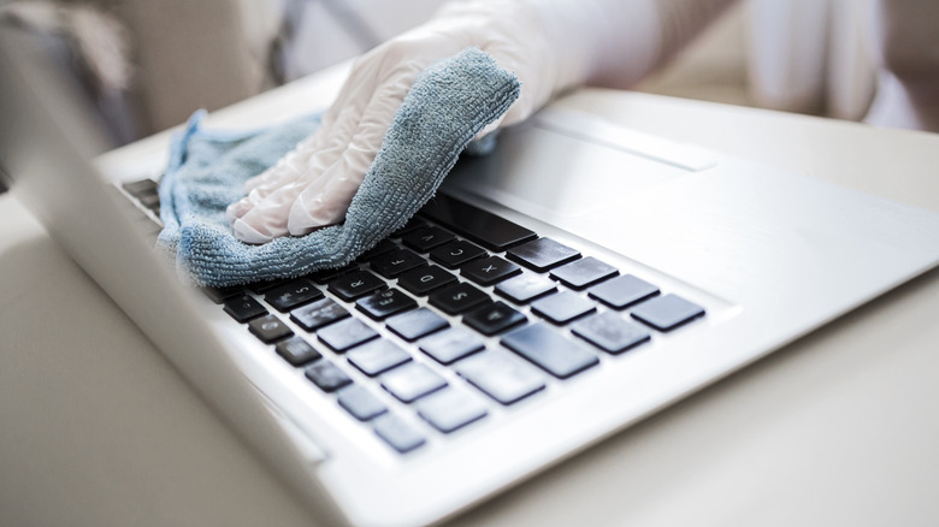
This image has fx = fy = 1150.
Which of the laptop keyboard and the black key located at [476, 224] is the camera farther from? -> The black key.
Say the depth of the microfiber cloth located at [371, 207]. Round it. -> 38 centimeters.
